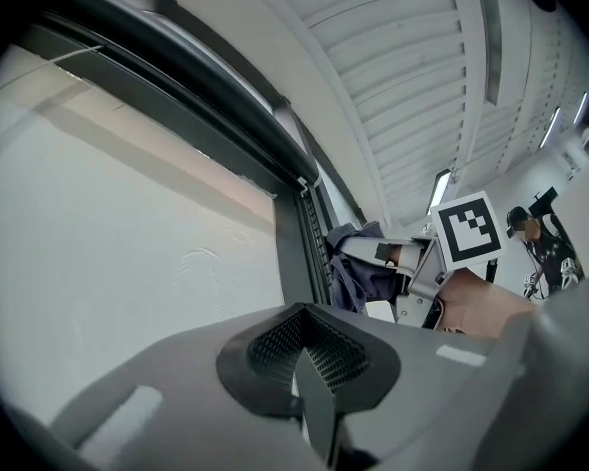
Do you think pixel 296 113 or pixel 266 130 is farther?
pixel 296 113

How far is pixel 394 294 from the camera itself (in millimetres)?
169

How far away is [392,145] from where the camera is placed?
1.370m

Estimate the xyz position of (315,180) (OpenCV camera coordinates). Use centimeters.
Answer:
(4.2, -11.3, 29.5)

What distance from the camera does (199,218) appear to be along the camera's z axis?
16.7 cm

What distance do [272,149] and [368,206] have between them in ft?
6.940

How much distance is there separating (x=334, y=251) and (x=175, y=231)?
7.94 inches

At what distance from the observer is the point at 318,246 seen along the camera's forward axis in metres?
0.231

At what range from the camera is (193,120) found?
0.473 ft

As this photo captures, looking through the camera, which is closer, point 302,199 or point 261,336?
point 261,336

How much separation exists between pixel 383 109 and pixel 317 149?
792mm

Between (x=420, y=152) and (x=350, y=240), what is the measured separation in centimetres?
224.8

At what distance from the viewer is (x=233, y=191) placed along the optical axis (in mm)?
234

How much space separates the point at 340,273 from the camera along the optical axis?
0.196 m

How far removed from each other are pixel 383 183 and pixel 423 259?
7.415ft

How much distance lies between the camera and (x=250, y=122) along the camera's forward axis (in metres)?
0.177

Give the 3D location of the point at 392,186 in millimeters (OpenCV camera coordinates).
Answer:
(1479, -743, 1970)

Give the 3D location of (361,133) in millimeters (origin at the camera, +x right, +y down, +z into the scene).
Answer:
(589, -909, 1114)

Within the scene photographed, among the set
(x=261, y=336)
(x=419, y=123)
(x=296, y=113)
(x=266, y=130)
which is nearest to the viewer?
(x=261, y=336)

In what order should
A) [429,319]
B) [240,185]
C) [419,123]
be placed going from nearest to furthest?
[429,319], [240,185], [419,123]

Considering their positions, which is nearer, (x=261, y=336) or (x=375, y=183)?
(x=261, y=336)

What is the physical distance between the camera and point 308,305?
0.102m

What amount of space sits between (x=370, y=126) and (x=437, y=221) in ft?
5.319
